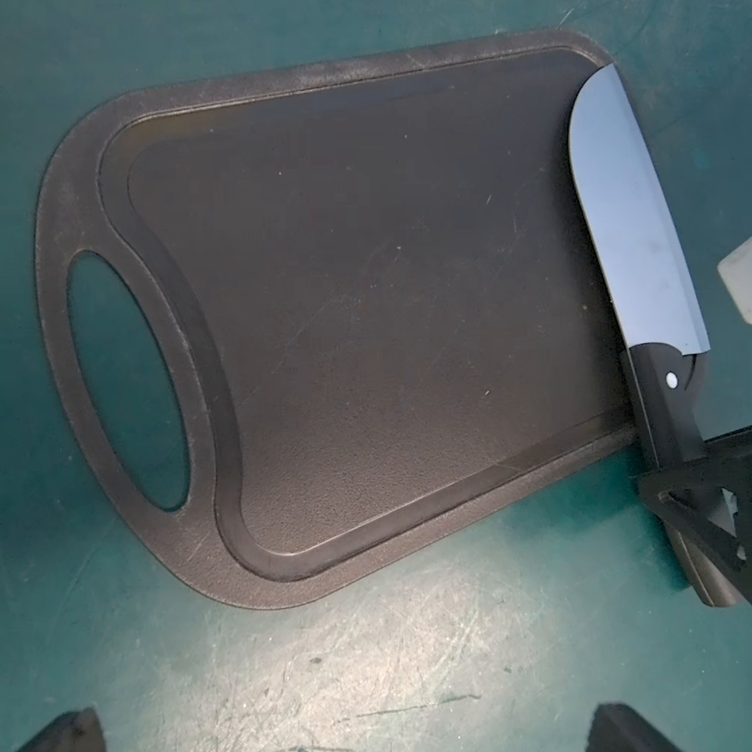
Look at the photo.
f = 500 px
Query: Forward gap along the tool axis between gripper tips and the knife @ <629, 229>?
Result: 20.7 cm
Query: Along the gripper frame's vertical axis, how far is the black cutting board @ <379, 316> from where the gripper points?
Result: 2.4 cm up
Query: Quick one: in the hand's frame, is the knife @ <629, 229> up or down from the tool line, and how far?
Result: 5.1 cm up
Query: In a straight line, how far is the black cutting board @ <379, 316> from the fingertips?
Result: 15.7 cm
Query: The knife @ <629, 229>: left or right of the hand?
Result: right
